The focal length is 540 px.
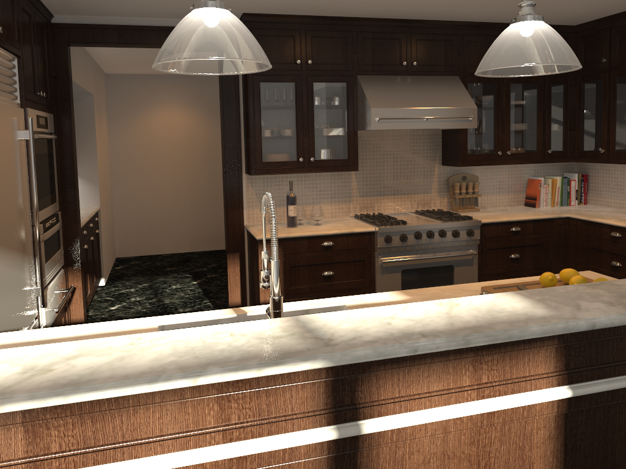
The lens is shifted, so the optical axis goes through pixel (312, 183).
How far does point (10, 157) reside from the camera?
2806 millimetres

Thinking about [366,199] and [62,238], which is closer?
[62,238]

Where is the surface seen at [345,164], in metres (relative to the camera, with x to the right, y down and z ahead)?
(0.27, -0.16, 4.46)

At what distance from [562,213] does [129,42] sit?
391 centimetres

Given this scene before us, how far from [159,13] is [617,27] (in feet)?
12.2

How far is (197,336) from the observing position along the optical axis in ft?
4.71

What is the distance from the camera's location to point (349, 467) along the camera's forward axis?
135 centimetres

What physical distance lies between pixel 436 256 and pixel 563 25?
246 cm

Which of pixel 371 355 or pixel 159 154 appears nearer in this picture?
pixel 371 355

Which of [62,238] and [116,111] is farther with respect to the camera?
[116,111]

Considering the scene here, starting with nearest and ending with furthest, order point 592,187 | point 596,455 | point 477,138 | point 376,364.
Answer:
point 376,364 → point 596,455 → point 477,138 → point 592,187

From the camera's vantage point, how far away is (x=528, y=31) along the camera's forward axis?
1.62 metres

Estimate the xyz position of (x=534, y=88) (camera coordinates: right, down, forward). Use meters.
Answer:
(2.01, -0.87, 4.90)

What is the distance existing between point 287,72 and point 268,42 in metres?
0.28

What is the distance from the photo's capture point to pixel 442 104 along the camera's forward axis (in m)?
4.36

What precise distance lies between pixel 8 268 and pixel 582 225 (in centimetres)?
424

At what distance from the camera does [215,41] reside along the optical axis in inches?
52.2

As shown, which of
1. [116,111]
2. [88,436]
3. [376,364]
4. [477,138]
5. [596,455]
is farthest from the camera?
[116,111]

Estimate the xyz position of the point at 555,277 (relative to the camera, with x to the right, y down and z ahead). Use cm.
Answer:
(105, 41, 235)

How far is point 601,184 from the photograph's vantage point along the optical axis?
5.13 meters

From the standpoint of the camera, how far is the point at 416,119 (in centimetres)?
428

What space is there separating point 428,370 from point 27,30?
10.5 ft

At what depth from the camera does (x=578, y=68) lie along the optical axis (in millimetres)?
1692
